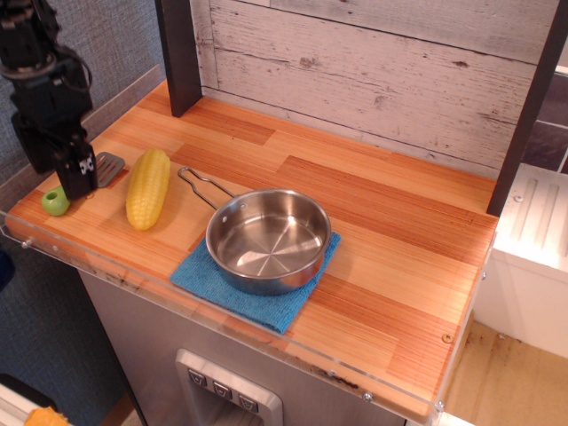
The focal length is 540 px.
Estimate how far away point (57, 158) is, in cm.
41.1
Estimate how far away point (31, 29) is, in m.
0.372
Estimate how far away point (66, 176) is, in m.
0.420
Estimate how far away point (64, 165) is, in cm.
41.3
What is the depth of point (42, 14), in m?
0.373
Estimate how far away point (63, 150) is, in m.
0.414
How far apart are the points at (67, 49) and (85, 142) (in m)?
0.072
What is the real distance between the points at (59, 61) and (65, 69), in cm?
0.8
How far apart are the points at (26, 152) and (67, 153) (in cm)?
7.7
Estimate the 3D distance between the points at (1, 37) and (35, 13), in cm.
3.0
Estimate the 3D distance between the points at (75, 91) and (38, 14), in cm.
6.7
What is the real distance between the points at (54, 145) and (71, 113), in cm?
2.9
